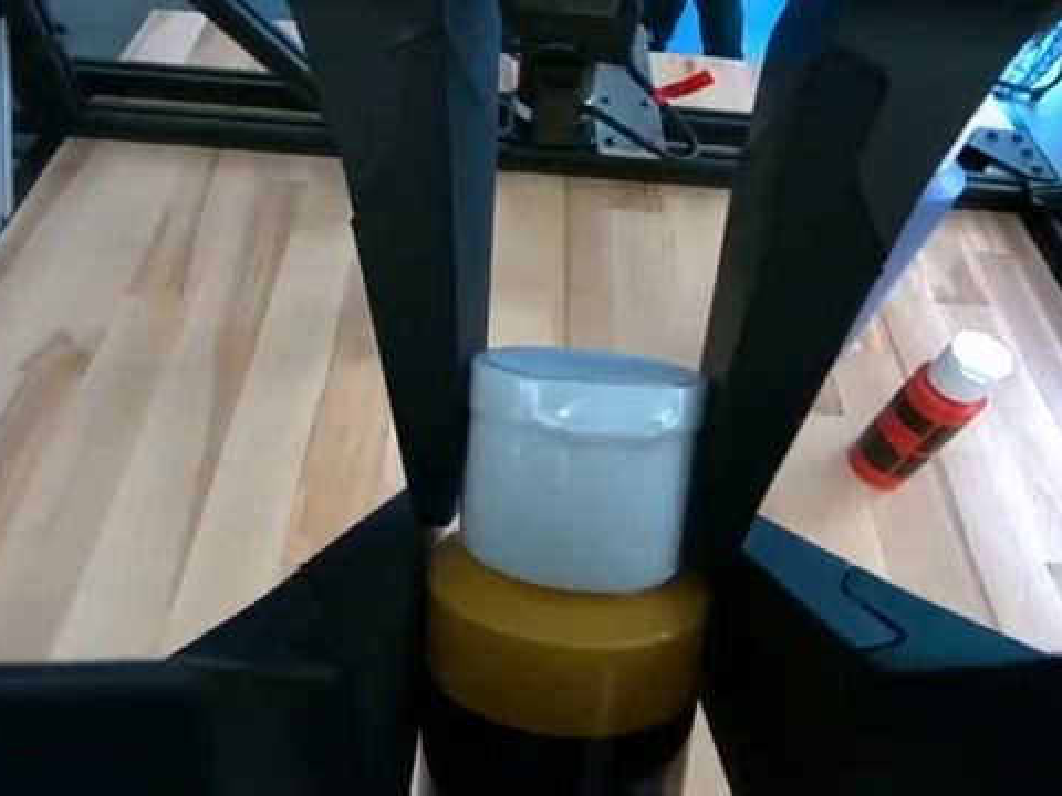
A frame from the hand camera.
Question: the white cap at (972,365) how wide
Measure in centimetres.
Answer: 3.4 cm

Question: What distance separates the white cap at (972,365) from the camera, in centimetres?
Answer: 32.3 cm

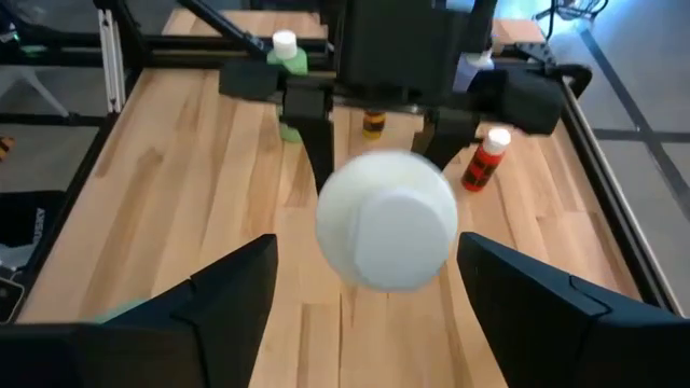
Question: the white bottle at (386,208) how wide
Measure in centimetres.
Answer: 4.5 cm

Question: What distance separates the white bottle at (386,208) from the camera, in centimetres?
Answer: 9.1 cm

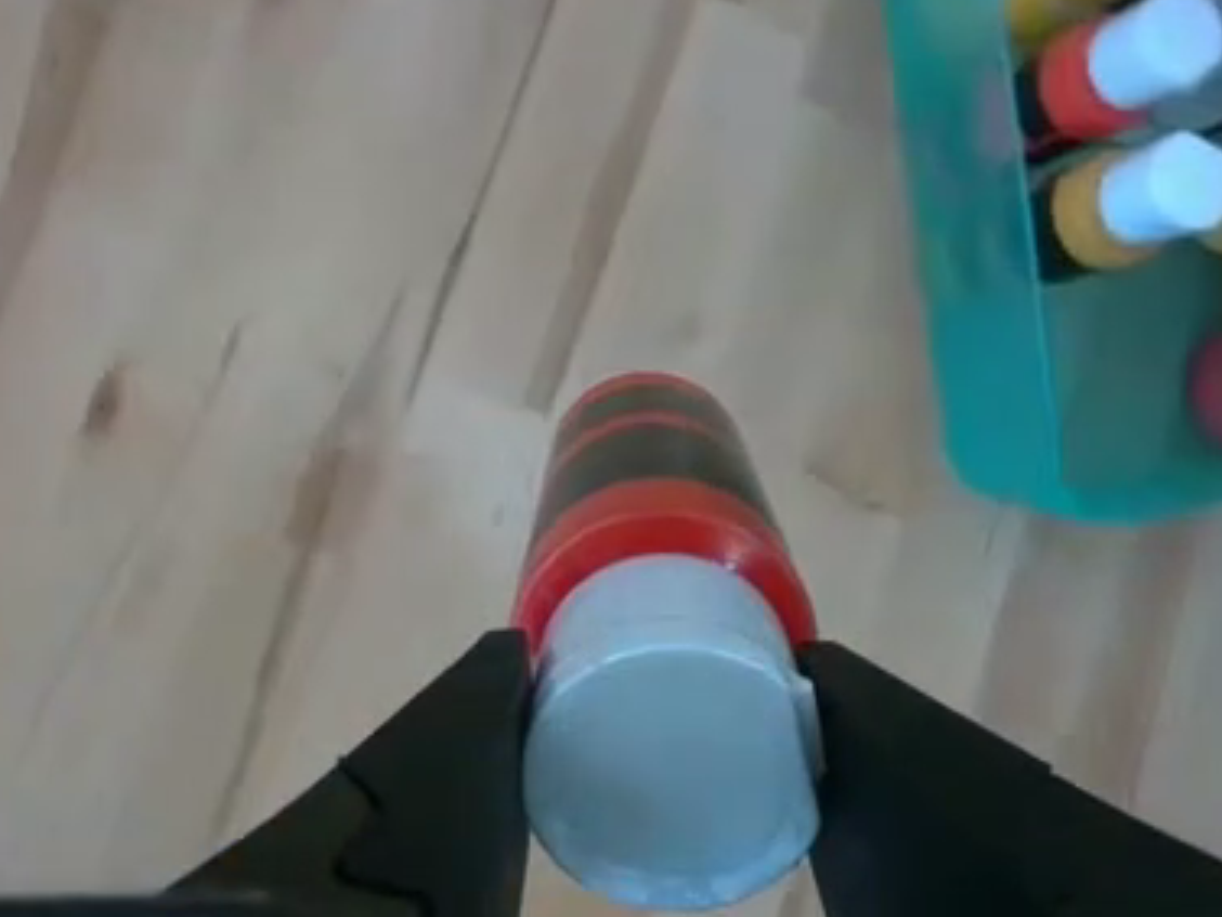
Question: the small bottle at (1129,60) how wide
Measure in centimetres.
Answer: 3.1 cm

Question: What distance separates the small bottle at (1129,60) from the camera, in centimetres?
Answer: 28.4 cm

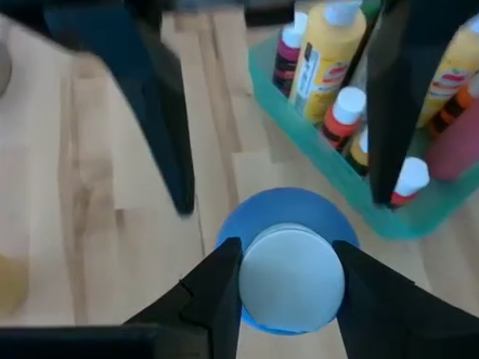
Question: What distance separates the small bottle at (342,115) from the camera, in centimetres?
Answer: 31.5 cm

